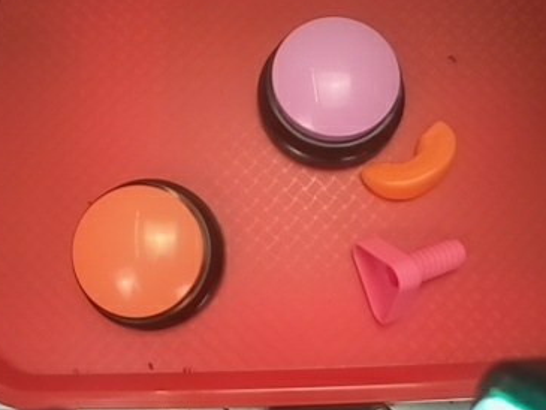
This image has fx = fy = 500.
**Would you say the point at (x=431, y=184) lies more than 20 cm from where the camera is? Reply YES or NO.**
YES.

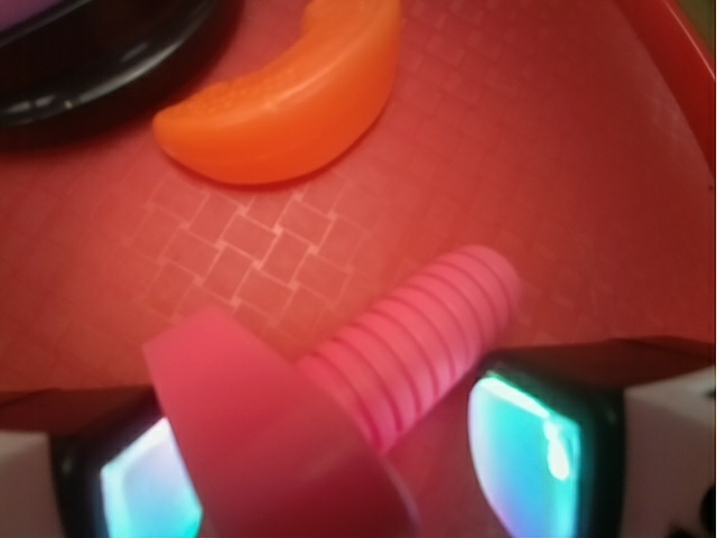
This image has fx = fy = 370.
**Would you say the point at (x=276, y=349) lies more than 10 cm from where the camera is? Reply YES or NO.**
NO.

